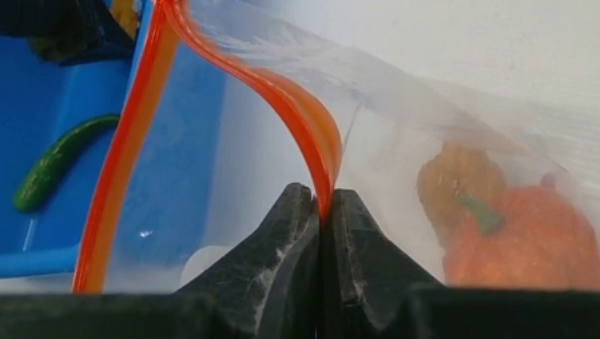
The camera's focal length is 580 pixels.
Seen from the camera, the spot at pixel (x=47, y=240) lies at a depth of 609 mm.
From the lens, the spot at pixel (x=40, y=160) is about 610 mm away.
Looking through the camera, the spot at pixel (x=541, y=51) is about 393 mm away.
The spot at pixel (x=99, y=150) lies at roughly 613 mm from the camera.
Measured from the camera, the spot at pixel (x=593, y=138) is 354 mm away.
